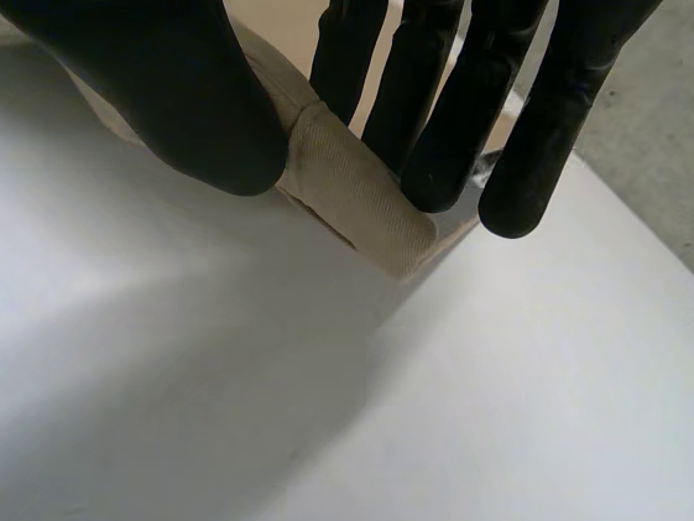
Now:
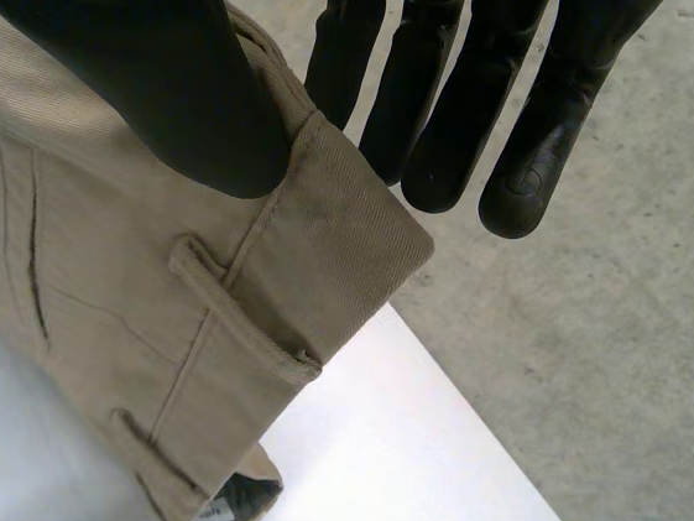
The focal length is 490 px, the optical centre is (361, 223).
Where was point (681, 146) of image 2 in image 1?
out of view
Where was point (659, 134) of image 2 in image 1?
out of view
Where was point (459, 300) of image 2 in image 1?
[662, 117]
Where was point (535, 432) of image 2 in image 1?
out of view
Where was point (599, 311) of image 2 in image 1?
out of view
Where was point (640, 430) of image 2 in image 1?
out of view
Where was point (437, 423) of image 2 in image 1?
[645, 269]
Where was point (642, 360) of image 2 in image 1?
out of view
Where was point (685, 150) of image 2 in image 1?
out of view
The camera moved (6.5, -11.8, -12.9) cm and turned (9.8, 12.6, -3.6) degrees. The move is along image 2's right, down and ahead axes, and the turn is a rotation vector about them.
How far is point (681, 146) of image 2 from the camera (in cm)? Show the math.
Match in image 1: out of view, so can't triangulate
Depth ≈ 61.4 cm
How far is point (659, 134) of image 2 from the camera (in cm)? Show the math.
Match in image 1: out of view, so can't triangulate
Depth ≈ 62.4 cm
